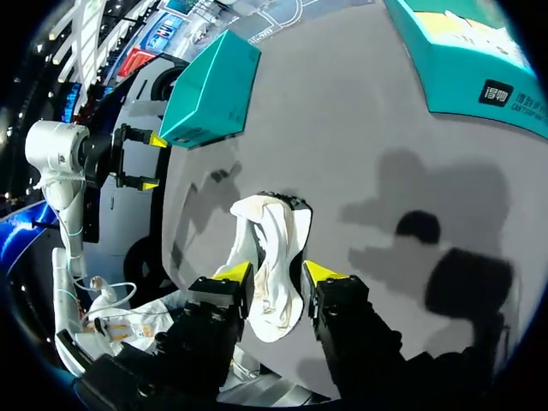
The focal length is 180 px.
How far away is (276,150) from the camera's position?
14.18 inches

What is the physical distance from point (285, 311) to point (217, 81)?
49.7 centimetres

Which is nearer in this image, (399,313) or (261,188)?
(399,313)

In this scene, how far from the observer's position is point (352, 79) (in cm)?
26.2

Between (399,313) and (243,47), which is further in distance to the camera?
(243,47)

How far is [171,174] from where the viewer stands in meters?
0.766

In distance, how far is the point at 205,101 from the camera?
13.23 inches

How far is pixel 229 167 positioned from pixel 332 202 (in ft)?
0.949

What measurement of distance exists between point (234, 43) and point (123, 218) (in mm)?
2471

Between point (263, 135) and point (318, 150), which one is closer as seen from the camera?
point (318, 150)

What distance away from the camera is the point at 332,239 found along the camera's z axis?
272 mm

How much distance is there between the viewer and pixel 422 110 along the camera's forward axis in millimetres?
186

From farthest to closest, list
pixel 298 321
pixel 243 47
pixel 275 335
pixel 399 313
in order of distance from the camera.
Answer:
pixel 243 47 > pixel 298 321 > pixel 275 335 > pixel 399 313

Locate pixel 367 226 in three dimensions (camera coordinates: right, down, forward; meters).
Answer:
(0.130, 0.043, 0.239)

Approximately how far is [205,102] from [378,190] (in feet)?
1.234

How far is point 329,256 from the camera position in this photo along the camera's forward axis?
272 millimetres

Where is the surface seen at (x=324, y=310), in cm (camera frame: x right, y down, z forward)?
(2.2, 5.3, 7.1)

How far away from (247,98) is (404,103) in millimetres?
377

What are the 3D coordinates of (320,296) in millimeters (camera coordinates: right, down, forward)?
(22, 51, 82)

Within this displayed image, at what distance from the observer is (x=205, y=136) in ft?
1.614

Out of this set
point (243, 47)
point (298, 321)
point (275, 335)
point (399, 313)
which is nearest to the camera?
point (399, 313)

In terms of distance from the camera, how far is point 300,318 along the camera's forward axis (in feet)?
0.950

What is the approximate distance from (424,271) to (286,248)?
0.692 ft
